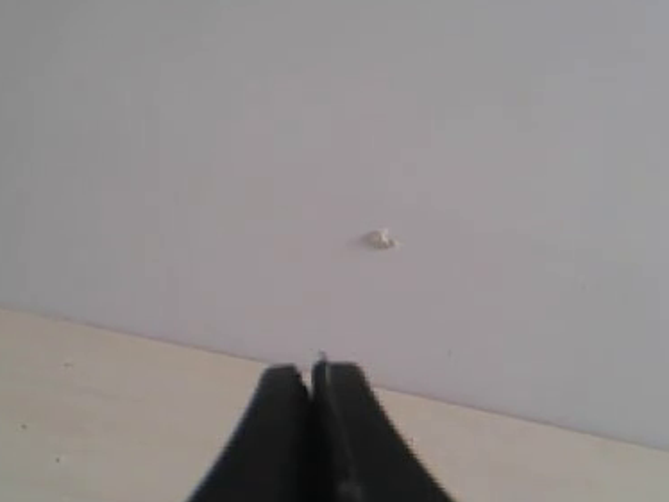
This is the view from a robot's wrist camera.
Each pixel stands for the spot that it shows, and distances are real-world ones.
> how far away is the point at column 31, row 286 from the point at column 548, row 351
16.7 inches
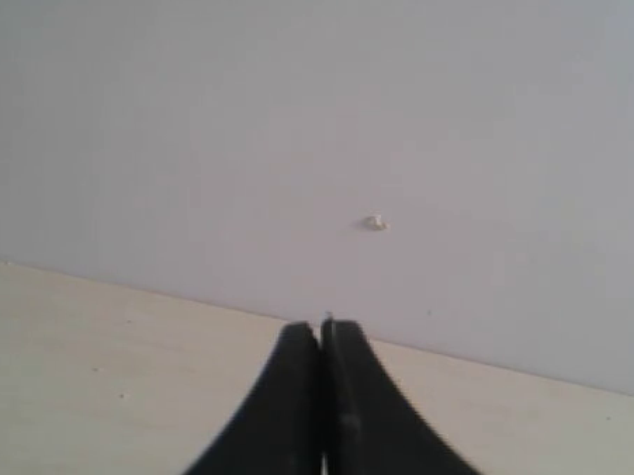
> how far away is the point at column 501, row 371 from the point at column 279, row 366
25.9 inches
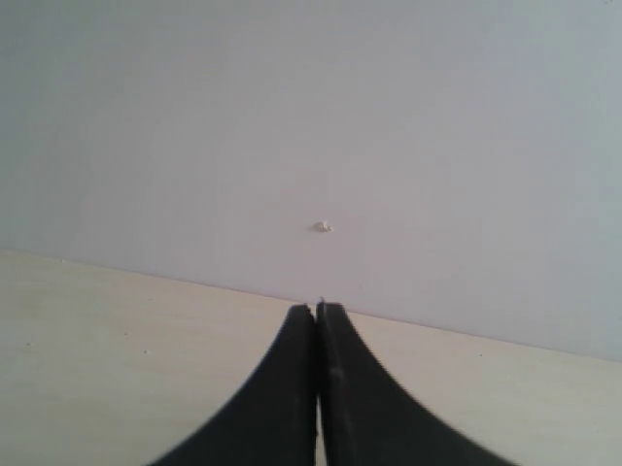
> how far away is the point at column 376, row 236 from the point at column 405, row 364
6.7 inches
